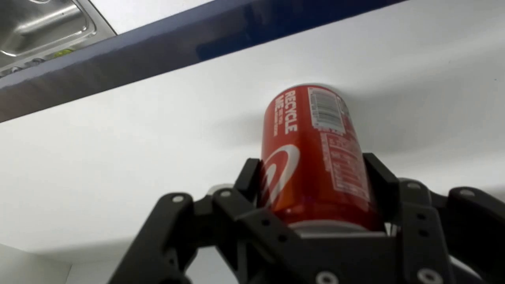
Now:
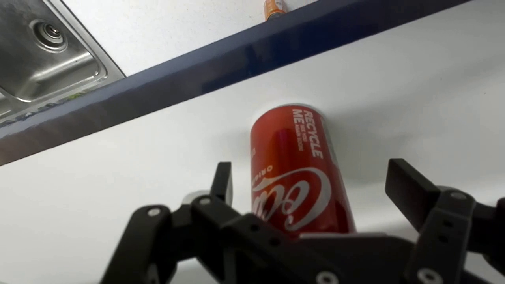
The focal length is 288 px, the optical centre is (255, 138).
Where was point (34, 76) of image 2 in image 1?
[19, 28]
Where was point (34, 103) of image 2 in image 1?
[19, 57]
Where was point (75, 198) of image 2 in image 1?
[54, 167]
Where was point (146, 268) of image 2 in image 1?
on the gripper
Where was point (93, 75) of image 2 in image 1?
[81, 30]
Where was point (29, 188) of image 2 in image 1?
[4, 156]
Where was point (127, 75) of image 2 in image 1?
[118, 32]
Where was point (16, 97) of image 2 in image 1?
[1, 50]
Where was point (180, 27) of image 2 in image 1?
out of view
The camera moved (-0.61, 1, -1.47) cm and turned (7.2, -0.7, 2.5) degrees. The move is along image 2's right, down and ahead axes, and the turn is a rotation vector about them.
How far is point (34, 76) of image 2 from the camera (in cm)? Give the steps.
Same point in image 1: (19, 28)
Lens distortion: small
Corrected for the turn = (19, 28) rotated by (-7.2, 0.7, -2.5) degrees = (30, 78)
Parallax in x = 30 - 34 = -4 px, too small to triangulate
Depth ~ 101.5 cm
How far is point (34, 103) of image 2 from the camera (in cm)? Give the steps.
Same point in image 1: (19, 57)
Lens distortion: small
Corrected for the turn = (19, 57) rotated by (-7.2, 0.7, -2.5) degrees = (28, 105)
Parallax in x = 28 - 34 = -6 px, too small to triangulate
Depth ~ 98.2 cm
